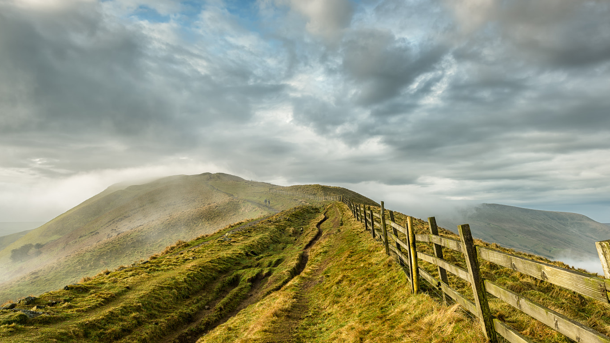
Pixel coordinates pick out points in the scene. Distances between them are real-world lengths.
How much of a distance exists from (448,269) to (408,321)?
199 centimetres

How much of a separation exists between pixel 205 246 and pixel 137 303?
16812 millimetres

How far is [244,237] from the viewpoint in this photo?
3854 cm

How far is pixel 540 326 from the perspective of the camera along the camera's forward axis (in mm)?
7024

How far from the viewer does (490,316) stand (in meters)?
6.75

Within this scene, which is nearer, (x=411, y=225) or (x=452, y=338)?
(x=452, y=338)

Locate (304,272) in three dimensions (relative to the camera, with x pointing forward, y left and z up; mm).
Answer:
(20376, -66, -6350)

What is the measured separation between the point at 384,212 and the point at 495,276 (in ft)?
20.2

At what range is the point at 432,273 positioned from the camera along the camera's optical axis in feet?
35.7

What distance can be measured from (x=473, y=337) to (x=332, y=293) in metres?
8.45

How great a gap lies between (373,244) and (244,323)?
8578 mm

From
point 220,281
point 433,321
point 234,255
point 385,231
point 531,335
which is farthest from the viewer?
point 234,255

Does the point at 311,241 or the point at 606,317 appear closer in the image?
the point at 606,317

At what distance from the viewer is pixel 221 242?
35704mm

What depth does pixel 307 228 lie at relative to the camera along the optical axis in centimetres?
4311

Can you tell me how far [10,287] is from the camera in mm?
68127

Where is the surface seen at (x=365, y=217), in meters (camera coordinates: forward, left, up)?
(23.54, -4.46, -3.53)

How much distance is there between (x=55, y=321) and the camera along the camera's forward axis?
1568cm

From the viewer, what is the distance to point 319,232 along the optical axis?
37025mm

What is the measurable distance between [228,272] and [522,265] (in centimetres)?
2287

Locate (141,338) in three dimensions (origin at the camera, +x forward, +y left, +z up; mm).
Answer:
(14940, 7041, -7436)

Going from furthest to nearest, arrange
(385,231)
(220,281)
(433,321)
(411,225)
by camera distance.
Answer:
(220,281) > (385,231) > (411,225) > (433,321)
